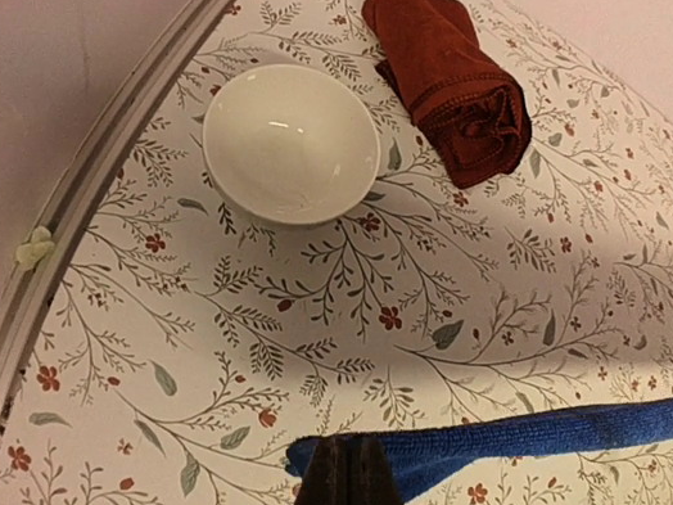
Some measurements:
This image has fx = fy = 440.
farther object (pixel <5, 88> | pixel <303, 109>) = pixel <303, 109>
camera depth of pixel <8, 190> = 0.250 m
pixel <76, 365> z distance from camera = 0.254 m
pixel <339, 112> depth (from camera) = 0.300 m
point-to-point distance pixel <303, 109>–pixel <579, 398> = 0.352 m
